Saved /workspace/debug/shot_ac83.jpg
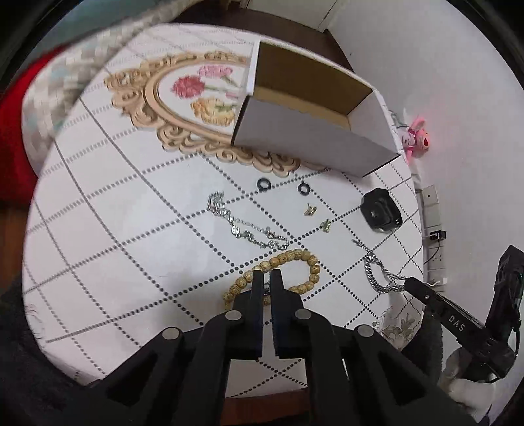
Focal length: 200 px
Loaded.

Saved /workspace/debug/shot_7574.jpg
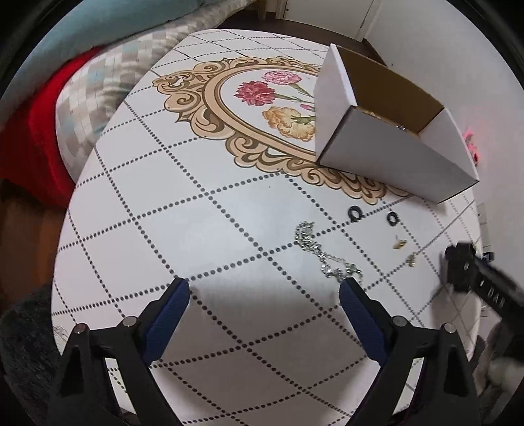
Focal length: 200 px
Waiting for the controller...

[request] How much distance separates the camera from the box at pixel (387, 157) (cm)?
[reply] About 13.6 cm.
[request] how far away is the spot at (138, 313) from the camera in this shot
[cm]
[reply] About 11.5 cm.
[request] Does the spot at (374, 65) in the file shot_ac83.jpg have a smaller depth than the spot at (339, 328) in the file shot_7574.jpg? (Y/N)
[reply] N.
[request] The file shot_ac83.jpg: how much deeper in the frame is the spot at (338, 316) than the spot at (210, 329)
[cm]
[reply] About 12.4 cm.
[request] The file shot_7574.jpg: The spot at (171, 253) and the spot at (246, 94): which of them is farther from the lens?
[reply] The spot at (246, 94).
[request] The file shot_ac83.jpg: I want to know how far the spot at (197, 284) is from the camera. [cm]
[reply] About 15.6 cm.
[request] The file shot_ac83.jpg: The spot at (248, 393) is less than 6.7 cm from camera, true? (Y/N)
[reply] N.
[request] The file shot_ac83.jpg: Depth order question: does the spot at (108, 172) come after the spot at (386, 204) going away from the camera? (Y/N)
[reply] N.
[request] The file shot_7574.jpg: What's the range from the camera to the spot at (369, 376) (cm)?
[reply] About 12.0 cm.
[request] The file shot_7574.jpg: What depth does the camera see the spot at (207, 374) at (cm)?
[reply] About 11.0 cm.
